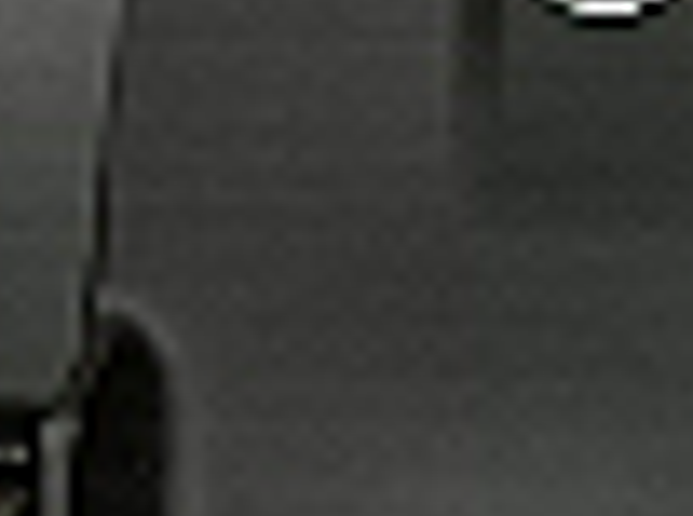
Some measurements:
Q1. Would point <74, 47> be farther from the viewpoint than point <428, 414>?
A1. Yes

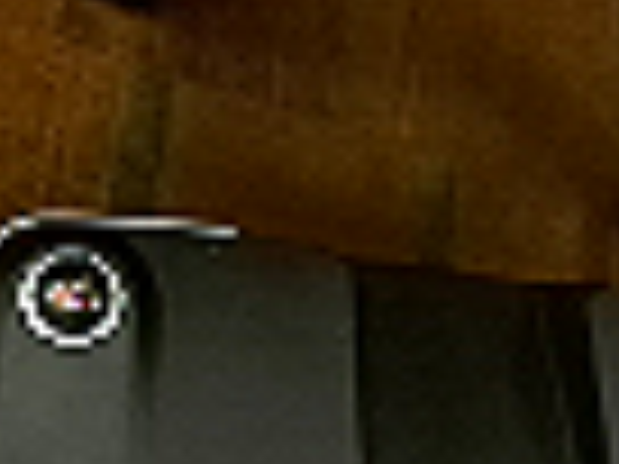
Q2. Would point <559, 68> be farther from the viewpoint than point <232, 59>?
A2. Yes

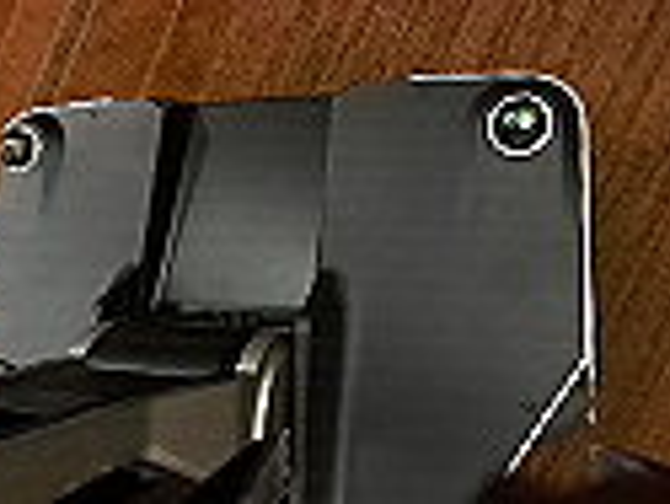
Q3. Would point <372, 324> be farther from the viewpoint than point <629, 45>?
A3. No

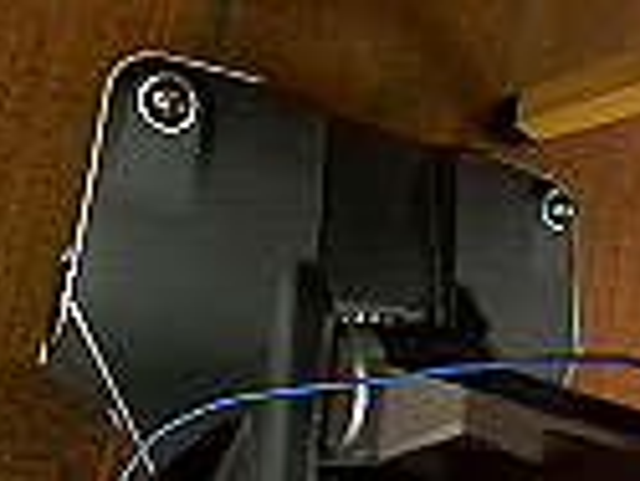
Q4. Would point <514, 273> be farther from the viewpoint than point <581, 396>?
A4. Yes

